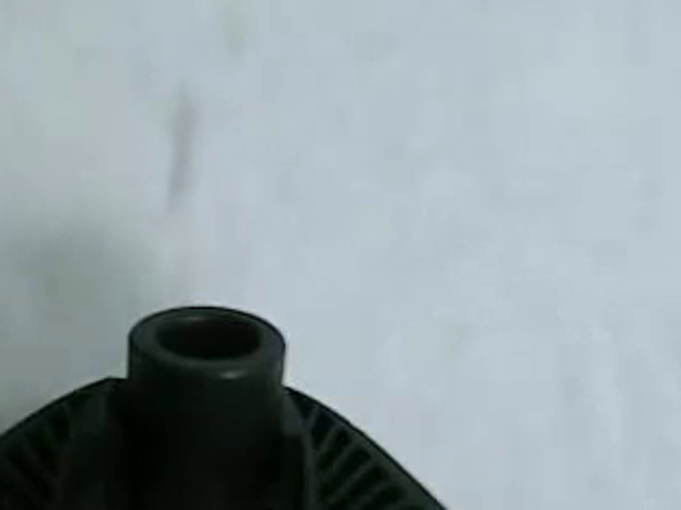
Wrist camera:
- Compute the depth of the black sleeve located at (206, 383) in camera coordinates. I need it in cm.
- The camera is 11.4 centimetres from the black sleeve located at (206, 383).
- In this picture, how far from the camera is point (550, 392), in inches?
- The depth is 6.3 inches.
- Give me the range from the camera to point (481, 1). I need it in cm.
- Its depth is about 16.6 centimetres.
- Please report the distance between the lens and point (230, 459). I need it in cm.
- About 11.9 centimetres from the camera.
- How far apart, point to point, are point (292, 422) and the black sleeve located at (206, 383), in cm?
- The distance is about 1.6 centimetres.
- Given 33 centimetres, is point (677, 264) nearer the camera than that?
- yes
